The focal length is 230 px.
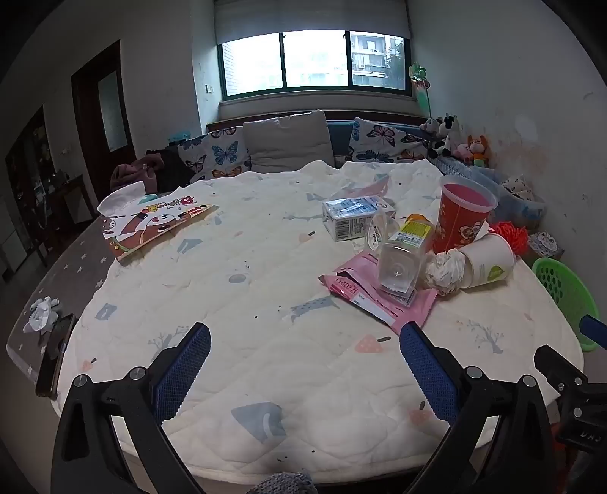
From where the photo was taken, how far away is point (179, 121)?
153.0 centimetres

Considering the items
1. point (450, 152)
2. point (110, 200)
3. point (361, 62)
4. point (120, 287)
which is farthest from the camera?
point (361, 62)

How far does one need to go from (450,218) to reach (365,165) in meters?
0.419

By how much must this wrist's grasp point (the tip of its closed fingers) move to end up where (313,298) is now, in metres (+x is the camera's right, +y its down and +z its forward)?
(0.013, 0.012, 0.141)

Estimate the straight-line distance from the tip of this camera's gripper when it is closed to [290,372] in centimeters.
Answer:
10.0

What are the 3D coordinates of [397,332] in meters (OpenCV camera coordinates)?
(0.098, 0.076, 0.218)

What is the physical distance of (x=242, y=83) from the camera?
1924 millimetres

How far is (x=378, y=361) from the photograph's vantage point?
0.656 ft

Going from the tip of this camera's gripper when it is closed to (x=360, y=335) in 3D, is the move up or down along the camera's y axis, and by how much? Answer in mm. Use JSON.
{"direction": "down", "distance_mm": 44}

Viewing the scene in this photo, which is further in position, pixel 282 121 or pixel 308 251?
pixel 282 121

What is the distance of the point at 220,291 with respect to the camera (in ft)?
0.955

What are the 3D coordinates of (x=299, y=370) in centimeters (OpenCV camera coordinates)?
(-0.3, 10.5, 20.1)

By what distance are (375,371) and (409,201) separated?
15.19 inches

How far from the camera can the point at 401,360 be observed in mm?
197

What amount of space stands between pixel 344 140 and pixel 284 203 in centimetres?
132.8

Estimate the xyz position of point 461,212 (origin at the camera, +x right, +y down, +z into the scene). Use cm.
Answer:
(19.9, -5.8, 24.0)

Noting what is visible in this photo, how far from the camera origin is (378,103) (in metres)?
1.871

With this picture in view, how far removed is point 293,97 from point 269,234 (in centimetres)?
215.1

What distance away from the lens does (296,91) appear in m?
1.905

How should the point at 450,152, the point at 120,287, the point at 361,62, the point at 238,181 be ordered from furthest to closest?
the point at 361,62 → the point at 450,152 → the point at 238,181 → the point at 120,287

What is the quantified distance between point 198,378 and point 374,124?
1731mm

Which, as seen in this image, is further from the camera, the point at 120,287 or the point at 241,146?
the point at 241,146

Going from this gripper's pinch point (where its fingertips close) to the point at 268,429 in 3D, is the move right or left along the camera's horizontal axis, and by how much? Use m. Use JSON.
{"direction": "left", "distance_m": 0.028}

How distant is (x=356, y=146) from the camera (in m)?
1.483

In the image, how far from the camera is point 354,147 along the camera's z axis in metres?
1.492

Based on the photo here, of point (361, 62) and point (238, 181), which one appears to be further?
point (361, 62)

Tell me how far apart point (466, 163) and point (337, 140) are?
0.933 m
